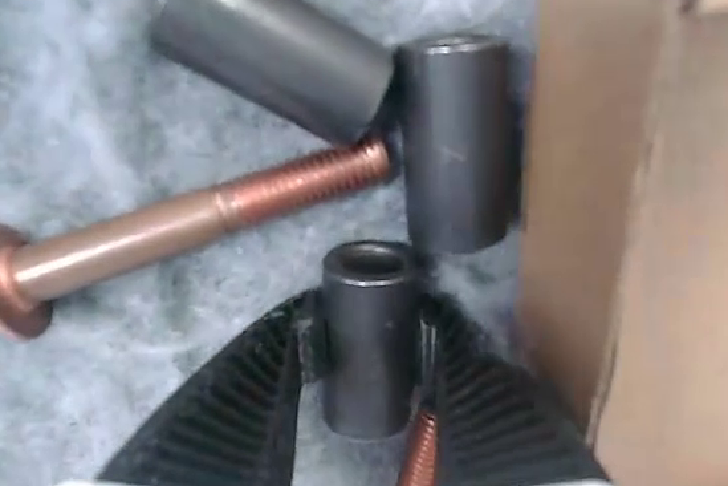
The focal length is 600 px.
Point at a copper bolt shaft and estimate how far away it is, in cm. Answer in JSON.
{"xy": [417, 485], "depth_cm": 13.2}
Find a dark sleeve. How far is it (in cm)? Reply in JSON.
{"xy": [367, 295], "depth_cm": 10.5}
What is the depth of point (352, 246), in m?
0.122
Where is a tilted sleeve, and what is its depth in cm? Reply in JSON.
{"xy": [269, 43], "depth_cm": 9.8}
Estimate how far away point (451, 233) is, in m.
0.112
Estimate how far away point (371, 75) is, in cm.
10.2
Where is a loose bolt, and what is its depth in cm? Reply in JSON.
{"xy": [181, 229], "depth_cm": 11.2}
